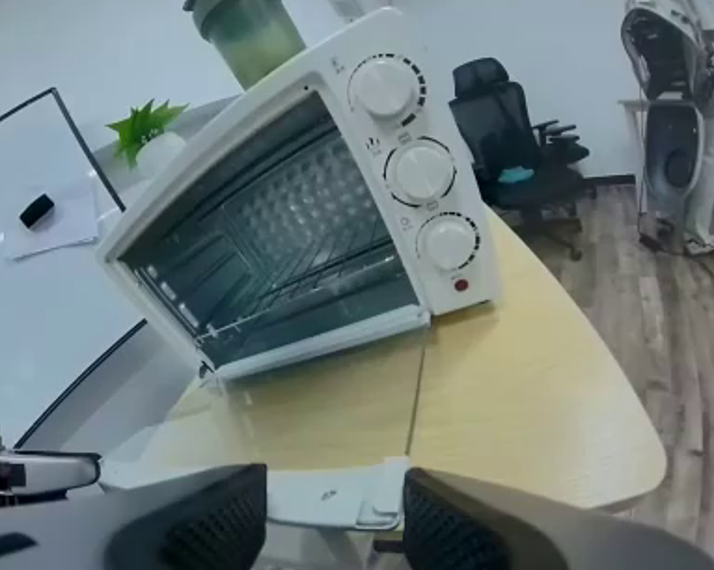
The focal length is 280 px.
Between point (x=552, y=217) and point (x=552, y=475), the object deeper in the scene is point (x=552, y=217).
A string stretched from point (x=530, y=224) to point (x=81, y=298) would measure 232.9cm.
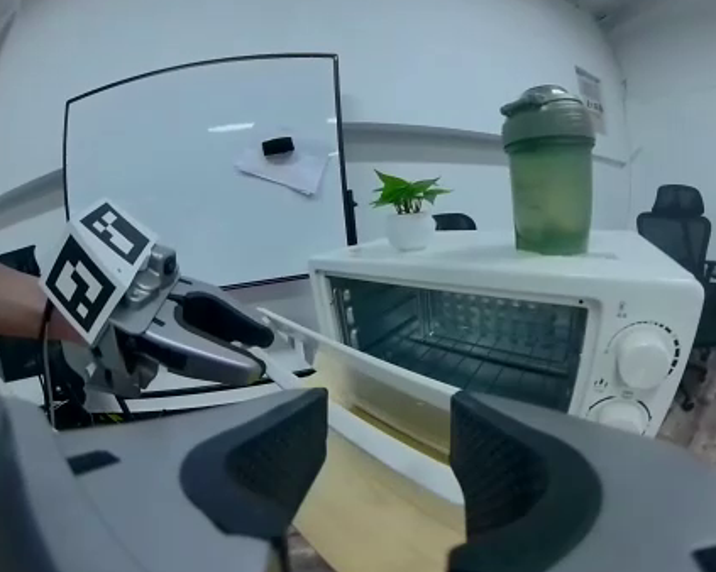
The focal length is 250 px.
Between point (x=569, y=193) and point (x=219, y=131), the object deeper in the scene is point (x=219, y=131).
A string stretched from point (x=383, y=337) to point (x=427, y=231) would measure 25.7cm.
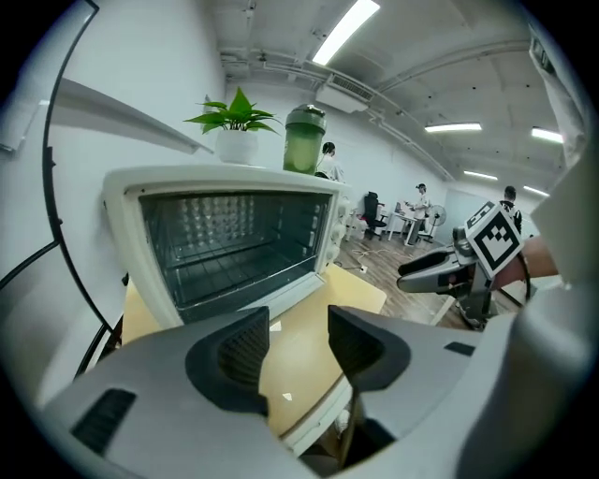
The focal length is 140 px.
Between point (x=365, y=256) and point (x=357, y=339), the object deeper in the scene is point (x=365, y=256).
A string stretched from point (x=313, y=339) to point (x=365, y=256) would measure 240.0cm.
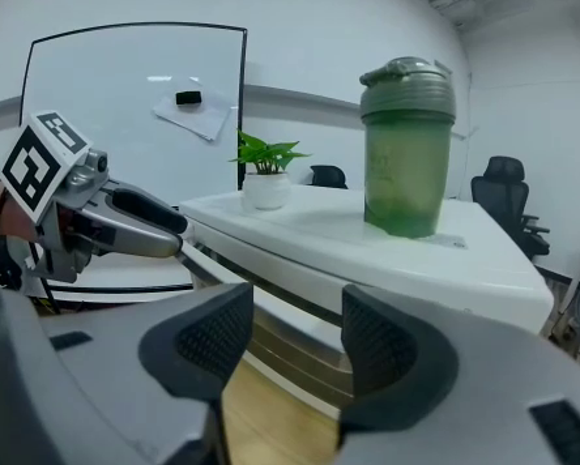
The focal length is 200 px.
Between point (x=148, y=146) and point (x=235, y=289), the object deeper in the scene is point (x=148, y=146).
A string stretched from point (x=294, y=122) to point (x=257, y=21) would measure 69.4cm.
